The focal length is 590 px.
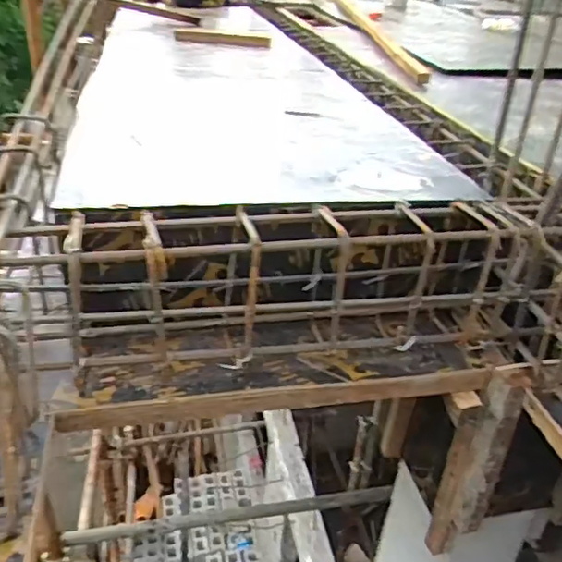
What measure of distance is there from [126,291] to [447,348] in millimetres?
643

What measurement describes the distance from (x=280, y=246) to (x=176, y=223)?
0.672 ft

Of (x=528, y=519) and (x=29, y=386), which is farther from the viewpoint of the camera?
(x=528, y=519)

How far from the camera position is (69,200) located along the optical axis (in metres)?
1.049

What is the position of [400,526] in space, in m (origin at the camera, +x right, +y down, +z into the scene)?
(0.376, 0.770, 1.850)

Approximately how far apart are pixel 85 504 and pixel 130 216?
5.434ft

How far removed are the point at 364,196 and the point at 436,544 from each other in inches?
36.70

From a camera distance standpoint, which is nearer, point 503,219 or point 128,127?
point 503,219

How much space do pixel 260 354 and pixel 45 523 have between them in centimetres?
130.3

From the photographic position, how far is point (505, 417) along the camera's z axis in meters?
1.155

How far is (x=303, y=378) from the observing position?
3.580 ft

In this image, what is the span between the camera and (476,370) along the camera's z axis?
1129 mm

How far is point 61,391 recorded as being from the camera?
1.013m

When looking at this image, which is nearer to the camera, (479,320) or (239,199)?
(239,199)

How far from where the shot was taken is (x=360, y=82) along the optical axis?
236.2 cm

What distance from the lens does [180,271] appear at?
1.131 m

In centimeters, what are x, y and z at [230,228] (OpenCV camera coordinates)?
(-9.3, -9.7, 109.3)

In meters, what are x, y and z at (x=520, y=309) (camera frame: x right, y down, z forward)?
(0.486, 0.057, 1.194)

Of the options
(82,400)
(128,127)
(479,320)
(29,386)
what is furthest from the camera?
(128,127)

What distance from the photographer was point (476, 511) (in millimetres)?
1333

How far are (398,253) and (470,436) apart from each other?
0.406 metres

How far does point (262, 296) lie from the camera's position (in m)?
1.181

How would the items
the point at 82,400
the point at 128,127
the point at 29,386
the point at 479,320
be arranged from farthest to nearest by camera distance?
1. the point at 128,127
2. the point at 479,320
3. the point at 82,400
4. the point at 29,386
